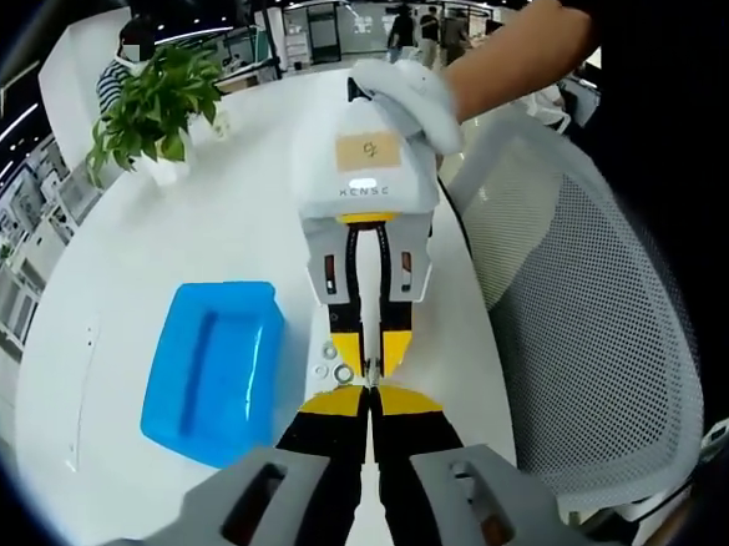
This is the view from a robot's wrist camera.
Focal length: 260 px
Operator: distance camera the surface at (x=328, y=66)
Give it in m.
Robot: 4.391 metres.
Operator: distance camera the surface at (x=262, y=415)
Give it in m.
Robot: 0.184 metres.
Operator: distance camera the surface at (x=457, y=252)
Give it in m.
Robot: 0.302 metres.
